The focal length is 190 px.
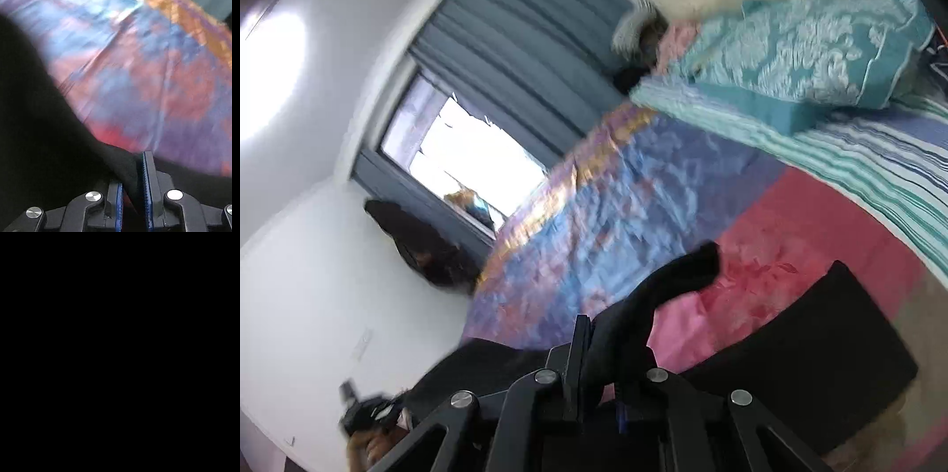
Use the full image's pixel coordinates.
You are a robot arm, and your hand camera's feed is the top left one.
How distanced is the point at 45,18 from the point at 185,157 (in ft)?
1.503

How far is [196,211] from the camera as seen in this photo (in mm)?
64

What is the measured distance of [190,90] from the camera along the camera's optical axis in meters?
0.529

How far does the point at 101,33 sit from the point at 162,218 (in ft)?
1.585

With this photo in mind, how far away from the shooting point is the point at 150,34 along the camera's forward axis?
59.4cm

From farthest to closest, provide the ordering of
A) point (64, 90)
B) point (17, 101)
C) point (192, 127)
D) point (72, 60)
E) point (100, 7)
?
point (100, 7)
point (192, 127)
point (72, 60)
point (64, 90)
point (17, 101)

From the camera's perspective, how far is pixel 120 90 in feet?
1.307

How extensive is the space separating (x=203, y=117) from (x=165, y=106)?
0.136 meters

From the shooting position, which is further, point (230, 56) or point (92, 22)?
point (230, 56)

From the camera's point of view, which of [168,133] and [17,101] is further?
[168,133]

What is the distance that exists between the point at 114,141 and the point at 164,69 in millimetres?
289

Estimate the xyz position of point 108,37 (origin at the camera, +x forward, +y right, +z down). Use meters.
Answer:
(0.479, -0.022, -0.204)

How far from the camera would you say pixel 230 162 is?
1.479 ft

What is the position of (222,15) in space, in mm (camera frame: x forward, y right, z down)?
(1793, 1233, -1171)

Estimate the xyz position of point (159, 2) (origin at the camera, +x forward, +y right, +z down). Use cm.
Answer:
(83.4, 20.7, -56.6)

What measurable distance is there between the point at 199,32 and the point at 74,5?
2.204 feet

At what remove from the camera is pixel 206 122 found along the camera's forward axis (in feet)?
1.589

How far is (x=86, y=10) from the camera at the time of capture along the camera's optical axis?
506mm

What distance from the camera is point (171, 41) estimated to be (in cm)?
64.4

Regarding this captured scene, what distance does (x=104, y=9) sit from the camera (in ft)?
1.811

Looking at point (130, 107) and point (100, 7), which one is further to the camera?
point (100, 7)

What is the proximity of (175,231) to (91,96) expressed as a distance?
0.313 m

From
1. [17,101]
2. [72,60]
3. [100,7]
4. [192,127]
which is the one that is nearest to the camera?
[17,101]
